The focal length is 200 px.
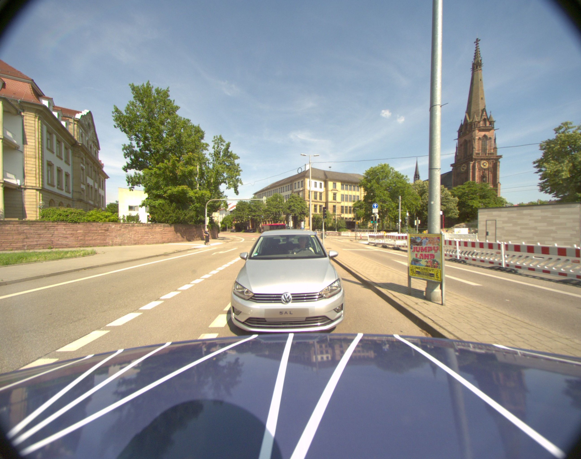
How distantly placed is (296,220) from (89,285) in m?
58.0

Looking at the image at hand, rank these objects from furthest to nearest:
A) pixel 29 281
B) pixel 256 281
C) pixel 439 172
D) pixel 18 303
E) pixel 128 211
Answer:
1. pixel 128 211
2. pixel 29 281
3. pixel 18 303
4. pixel 439 172
5. pixel 256 281

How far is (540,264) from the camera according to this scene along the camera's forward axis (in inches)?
412

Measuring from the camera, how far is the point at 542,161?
125 ft

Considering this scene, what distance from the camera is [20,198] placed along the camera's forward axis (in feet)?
73.4

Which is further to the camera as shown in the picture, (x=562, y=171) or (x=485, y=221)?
(x=562, y=171)

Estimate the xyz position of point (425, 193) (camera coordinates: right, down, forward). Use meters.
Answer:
(39.49, -11.44, 60.30)

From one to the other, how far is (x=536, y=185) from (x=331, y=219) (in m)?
42.9

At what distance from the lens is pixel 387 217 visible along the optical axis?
5605 cm

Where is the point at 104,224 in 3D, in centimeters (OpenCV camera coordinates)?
(-1696, -70, 1844)

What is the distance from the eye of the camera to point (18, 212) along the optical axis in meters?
22.3

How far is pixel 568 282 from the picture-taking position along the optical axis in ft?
19.8

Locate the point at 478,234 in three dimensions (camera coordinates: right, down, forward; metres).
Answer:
(11.72, 0.17, 12.78)

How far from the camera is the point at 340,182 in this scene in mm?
74129

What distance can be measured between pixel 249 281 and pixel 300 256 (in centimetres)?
186

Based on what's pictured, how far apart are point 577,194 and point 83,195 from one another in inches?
3094

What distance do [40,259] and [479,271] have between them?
19747mm

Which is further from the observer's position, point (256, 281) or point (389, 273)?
point (389, 273)

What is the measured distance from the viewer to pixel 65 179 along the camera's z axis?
98.0ft

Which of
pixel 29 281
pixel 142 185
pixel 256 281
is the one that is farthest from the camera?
pixel 142 185

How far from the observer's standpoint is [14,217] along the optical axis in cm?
2213

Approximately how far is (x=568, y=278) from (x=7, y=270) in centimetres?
2021

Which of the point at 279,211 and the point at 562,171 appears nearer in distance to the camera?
the point at 562,171
